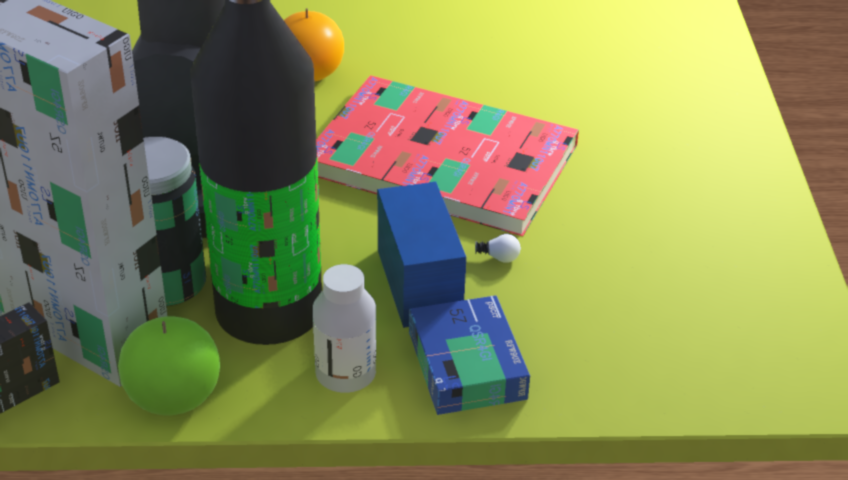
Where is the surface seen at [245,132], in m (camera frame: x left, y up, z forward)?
(0.126, 0.076, 1.002)

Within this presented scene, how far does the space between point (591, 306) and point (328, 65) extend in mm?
388

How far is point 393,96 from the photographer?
1372mm

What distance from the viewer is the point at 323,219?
49.51 inches

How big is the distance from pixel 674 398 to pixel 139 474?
1191 mm

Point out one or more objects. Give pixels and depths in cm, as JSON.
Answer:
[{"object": "box", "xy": [468, 355], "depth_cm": 109.3}, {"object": "block", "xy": [419, 247], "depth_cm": 112.7}]

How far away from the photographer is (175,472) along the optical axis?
2.101 m

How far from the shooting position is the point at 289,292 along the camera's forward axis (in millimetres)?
1107

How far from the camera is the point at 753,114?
1.393m

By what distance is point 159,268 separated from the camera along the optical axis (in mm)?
1081

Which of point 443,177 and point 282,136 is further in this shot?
point 443,177

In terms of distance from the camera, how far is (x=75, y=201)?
3.244 ft

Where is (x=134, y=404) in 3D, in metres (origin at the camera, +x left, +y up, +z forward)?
(0.220, -0.125, 1.084)

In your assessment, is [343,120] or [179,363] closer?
[179,363]

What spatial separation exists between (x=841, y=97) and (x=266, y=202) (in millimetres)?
2092

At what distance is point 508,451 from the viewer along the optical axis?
107.3 cm

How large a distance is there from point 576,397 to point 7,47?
491 millimetres

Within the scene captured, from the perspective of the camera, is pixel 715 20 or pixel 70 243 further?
pixel 715 20
